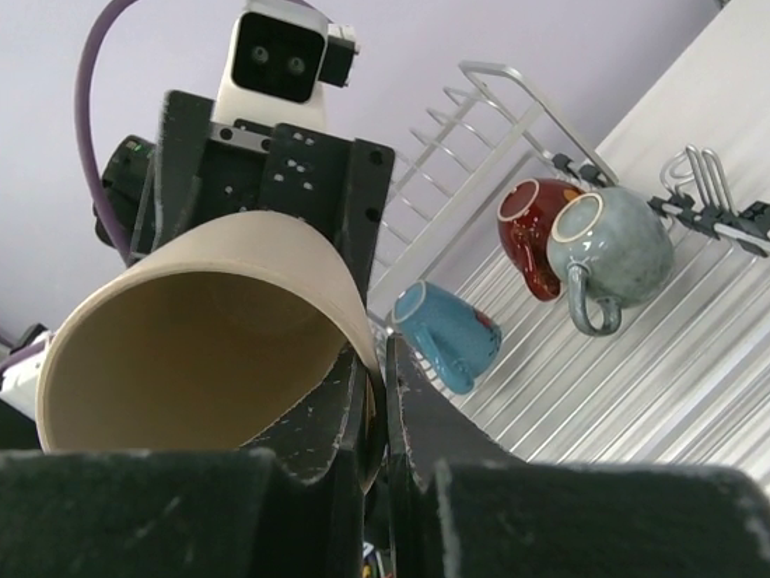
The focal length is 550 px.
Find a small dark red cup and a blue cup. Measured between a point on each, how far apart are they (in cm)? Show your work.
Small dark red cup: at (528, 212), depth ≈ 55.2 cm
Blue cup: at (444, 328), depth ≈ 56.5 cm
Difference across the image ≈ 14.5 cm
Depth difference = 56.5 - 55.2 = 1.3 cm
Straight-line distance = sqrt(difference across the image^2 + depth difference^2) = sqrt(14.5^2 + 1.3^2) = 14.6 cm
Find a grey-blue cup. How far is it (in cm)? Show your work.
Location: (609, 251)
Edge pixels: (587, 193), (631, 305)
Size in the image = sqrt((631 - 587)^2 + (305 - 193)^2) = 120 px
Real size ≈ 10.3 cm
Distance from the camera = focal length * real size / size in the image = 550 * 10.3 / 120 = 47.2 cm
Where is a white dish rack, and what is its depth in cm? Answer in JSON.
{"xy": [718, 372], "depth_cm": 43.1}
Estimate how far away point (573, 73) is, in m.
0.76
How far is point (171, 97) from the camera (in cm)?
24.1
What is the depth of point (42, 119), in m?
0.66
